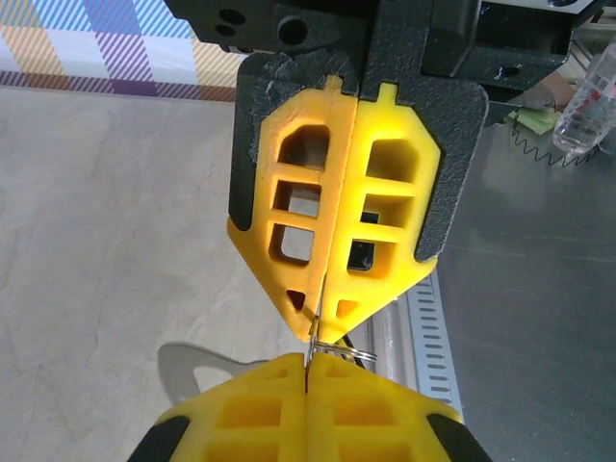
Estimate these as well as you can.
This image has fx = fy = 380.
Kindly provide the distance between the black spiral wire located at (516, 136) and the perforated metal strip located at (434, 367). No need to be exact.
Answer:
They're about 458 millimetres apart.
